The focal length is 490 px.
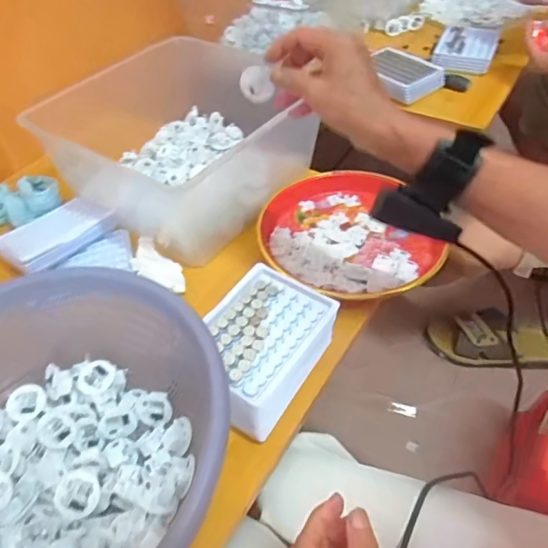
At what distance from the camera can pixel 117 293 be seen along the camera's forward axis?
0.441m

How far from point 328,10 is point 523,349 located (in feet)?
2.677

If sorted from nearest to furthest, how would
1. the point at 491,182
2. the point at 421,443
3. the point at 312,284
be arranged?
the point at 491,182
the point at 312,284
the point at 421,443

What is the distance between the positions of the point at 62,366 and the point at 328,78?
0.356 metres

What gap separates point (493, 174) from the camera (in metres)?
0.369

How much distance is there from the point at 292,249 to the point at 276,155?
175mm

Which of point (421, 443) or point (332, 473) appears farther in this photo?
point (421, 443)

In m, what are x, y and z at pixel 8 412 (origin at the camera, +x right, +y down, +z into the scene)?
(-0.237, 0.123, 0.435)

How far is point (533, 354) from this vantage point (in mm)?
1039

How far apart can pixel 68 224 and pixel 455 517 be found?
1.705 feet

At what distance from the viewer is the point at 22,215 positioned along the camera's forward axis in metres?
0.646

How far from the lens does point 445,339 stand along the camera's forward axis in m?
1.068

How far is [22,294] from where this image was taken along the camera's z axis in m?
0.436

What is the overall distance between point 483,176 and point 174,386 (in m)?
0.317

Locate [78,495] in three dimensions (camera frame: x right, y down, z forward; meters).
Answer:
(-0.152, 0.171, 0.385)

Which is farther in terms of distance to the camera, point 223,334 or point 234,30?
point 234,30

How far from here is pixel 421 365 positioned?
3.470ft

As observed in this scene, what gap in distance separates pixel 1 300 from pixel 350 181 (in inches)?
17.55

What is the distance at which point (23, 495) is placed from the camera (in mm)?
382

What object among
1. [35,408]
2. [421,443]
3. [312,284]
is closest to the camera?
[35,408]

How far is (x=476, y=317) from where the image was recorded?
1052 millimetres

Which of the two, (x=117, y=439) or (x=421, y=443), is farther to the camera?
(x=421, y=443)

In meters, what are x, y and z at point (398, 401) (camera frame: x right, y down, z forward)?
(0.247, 0.252, 1.009)
